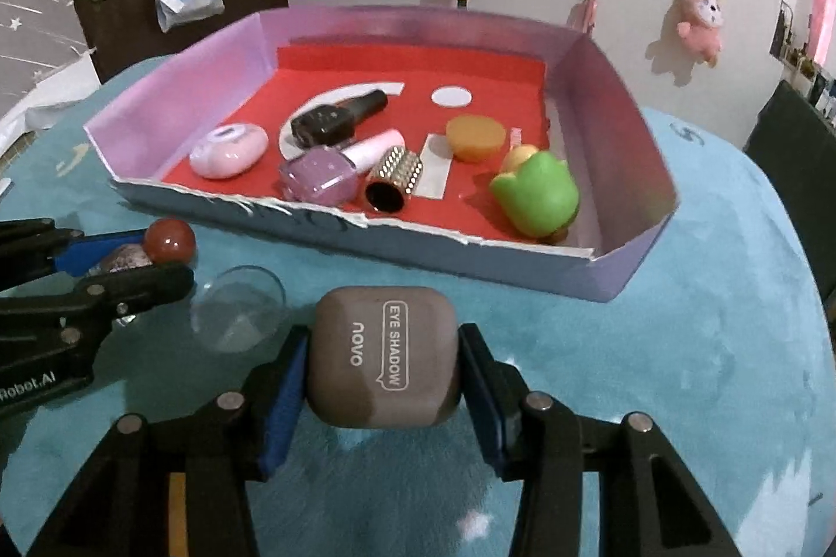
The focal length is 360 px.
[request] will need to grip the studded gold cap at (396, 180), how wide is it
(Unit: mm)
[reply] 23 mm.
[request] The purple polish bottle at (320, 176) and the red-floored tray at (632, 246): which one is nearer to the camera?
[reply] The red-floored tray.
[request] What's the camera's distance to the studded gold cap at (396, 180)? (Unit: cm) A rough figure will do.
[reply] 17 cm.
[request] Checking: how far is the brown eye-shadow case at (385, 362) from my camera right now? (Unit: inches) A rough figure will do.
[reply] 4 in.
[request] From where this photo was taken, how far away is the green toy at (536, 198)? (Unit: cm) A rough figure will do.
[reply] 16 cm.
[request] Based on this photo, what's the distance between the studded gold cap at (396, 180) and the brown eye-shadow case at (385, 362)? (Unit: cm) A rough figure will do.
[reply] 10 cm.
